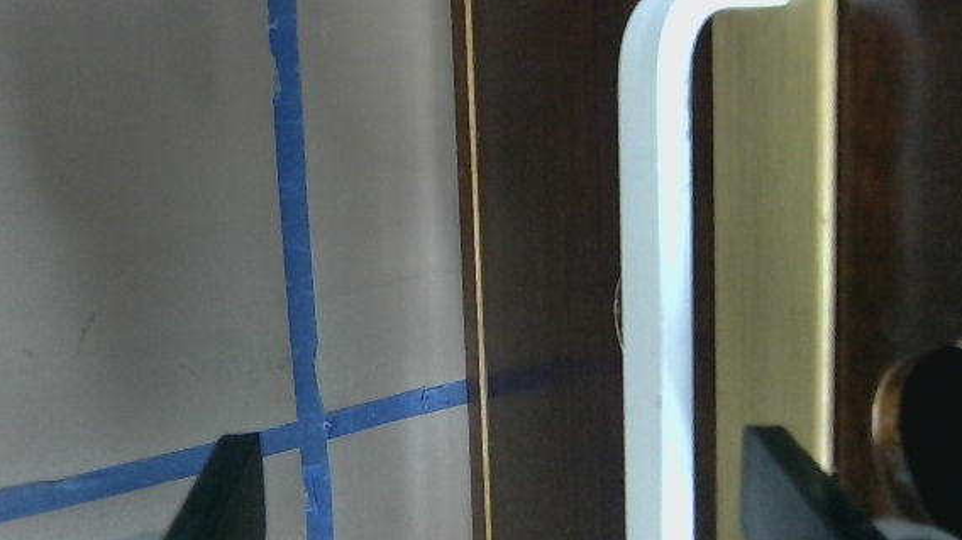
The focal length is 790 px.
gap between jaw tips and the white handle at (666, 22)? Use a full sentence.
The distance separating the white handle at (666, 22) from the fingertips is 9.0 cm.

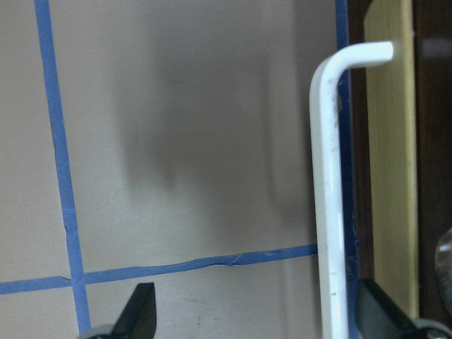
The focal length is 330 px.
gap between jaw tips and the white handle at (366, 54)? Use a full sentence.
The distance separating the white handle at (366, 54) from the fingertips is 11.7 cm.

